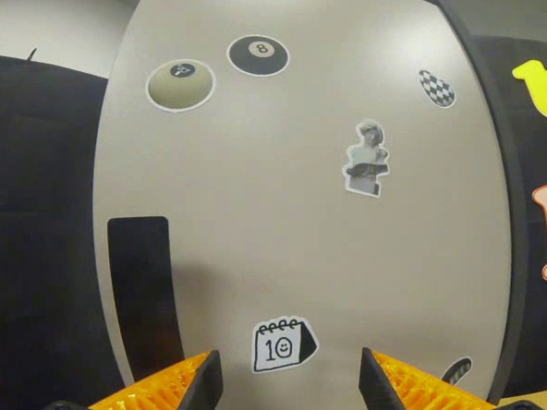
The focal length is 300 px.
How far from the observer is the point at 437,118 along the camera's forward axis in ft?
0.713

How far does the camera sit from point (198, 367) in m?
0.121

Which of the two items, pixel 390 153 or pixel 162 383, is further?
pixel 390 153

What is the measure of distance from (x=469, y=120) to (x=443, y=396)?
263 millimetres

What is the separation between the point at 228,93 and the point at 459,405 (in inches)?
8.67

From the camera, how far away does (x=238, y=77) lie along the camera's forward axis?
0.182m

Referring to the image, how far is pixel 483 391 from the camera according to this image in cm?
20.2

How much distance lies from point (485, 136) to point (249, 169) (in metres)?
0.235

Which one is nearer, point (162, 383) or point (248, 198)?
point (162, 383)

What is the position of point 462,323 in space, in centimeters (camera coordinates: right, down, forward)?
(16.4, 11.4, 20.0)

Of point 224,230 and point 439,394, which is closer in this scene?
point 439,394

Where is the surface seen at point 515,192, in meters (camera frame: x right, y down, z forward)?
(0.233, -0.022, 0.219)

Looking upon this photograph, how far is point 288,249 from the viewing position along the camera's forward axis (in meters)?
0.173

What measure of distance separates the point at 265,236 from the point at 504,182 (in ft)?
0.811

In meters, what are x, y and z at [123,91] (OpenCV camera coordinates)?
(-0.096, -0.084, 0.160)

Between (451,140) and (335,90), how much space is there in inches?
4.45

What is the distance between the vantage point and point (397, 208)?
0.195 m

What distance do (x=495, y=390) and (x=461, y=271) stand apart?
18.9 centimetres

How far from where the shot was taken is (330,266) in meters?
0.178

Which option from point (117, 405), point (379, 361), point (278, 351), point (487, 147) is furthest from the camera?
point (487, 147)

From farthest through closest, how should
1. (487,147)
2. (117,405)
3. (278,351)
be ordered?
(487,147), (278,351), (117,405)

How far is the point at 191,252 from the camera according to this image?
0.522 ft

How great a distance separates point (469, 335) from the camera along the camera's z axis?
202 millimetres
